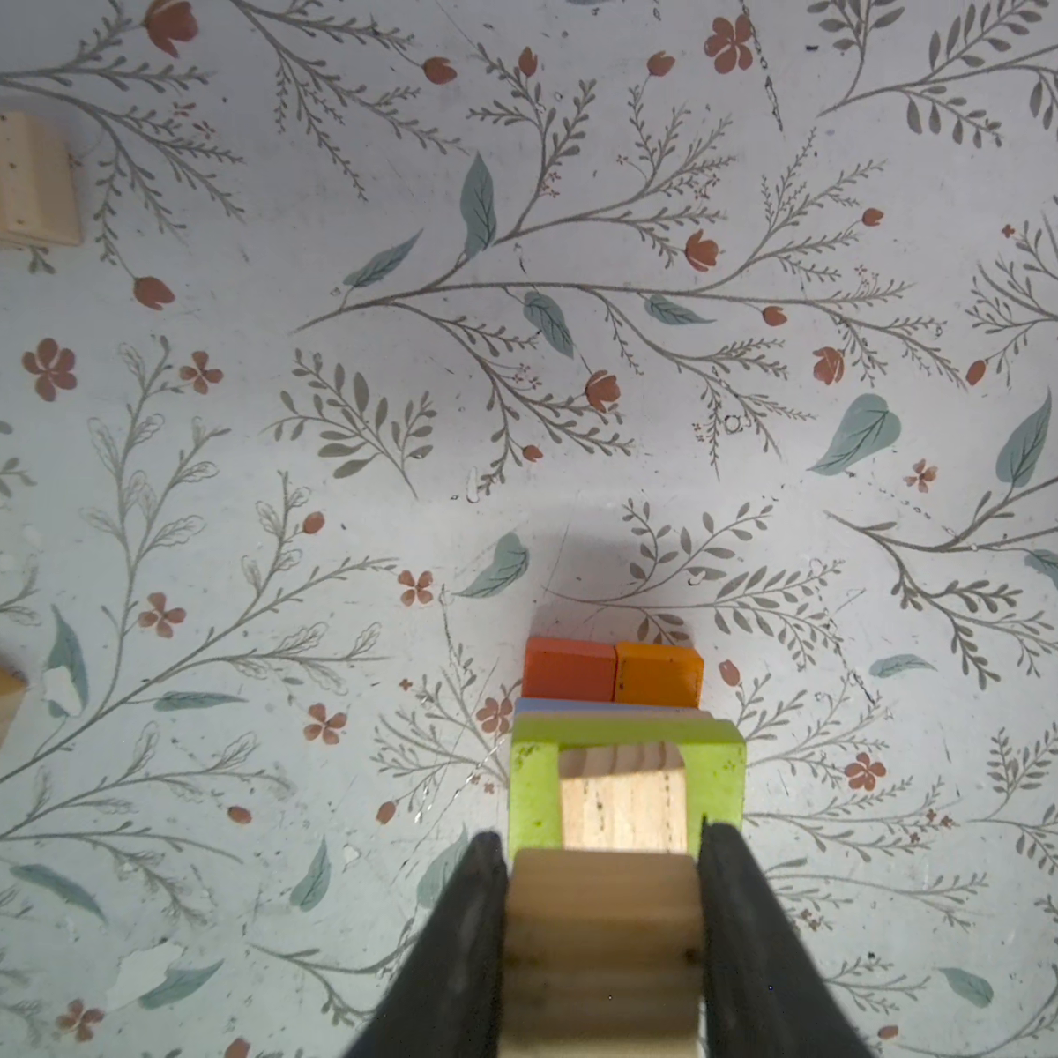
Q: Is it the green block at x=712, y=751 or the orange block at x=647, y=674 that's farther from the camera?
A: The orange block.
